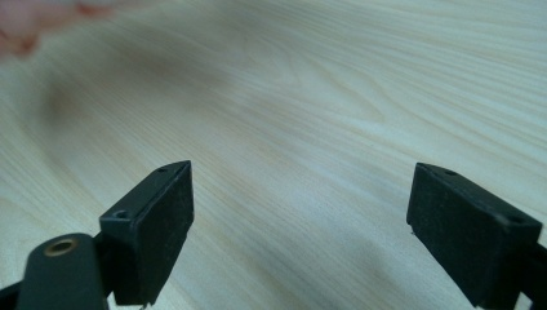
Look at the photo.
Checking: how far is the spot at (524, 171) from my camera right now, in meters? Format: JSON
Answer:
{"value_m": 0.136}
Give an estimate of the distance between the wooden table at (323, 97) and the spot at (507, 67). (in meters) Format: JSON
Answer:
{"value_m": 0.117}
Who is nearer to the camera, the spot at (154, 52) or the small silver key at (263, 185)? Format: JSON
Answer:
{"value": null}
